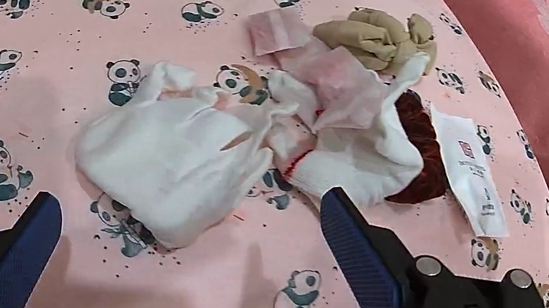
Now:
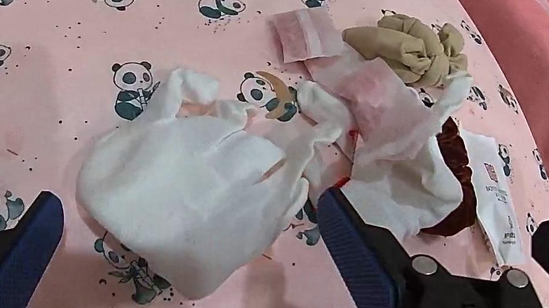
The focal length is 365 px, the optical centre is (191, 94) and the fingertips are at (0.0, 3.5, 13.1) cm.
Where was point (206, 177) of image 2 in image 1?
[180, 144]
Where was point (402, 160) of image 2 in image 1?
[355, 128]
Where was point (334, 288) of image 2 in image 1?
[304, 250]
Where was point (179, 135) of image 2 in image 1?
[159, 113]
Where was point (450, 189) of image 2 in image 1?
[406, 154]
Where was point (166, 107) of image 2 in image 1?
[149, 92]
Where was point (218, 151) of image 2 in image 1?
[191, 124]
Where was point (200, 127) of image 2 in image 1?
[176, 106]
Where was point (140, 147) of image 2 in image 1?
[126, 123]
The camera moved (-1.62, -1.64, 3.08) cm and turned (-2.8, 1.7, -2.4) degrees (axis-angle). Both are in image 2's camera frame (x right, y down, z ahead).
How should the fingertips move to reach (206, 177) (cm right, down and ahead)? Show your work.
In image 1: (180, 144)
Lens distortion: small
Corrected for the turn = (180, 144) rotated by (2.8, -1.7, 2.4) degrees = (168, 125)
Parallax in y = 125 − 177 = -52 px
Pixels from centre = 125 − 94 = 31 px
Depth = (focal length × move down − pixels from centre × move ahead) ÷ parallax = (365 × (-1.64) − 31 × 3.08) ÷ (-52) = (-598.6 − 95.48) ÷ (-52) = -694.08 ÷ (-52) = 13.3 cm
Right of the camera = (x − centre x) × depth ÷ focal length = (206 − 191) × 13.3 ÷ 365 = 0.5 cm
Down from the camera = (y − centre y) × depth ÷ focal length = (177 − 94) × 13.3 ÷ 365 = 3.0 cm
Offset = (right, down, depth) − fingertips = (0.5, 3.0, 13.3) − (0.0, 3.5, 13.1) = (0.5, -0.5, 0.2) cm
Between the fingers? yes
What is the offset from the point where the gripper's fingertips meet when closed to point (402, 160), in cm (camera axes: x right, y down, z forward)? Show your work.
In image 1: (355, 128)
Lens distortion: too large to triangulate
Depth ≈ 14.6 cm
Right of the camera ≈ 9.7 cm
Down from the camera ≈ 3.0 cm
Offset = (right, down, depth) − fingertips = (9.7, 3.0, 14.6) − (0.0, 3.5, 13.1) = (9.7, -0.5, 1.5) cm
Between the fingers? no
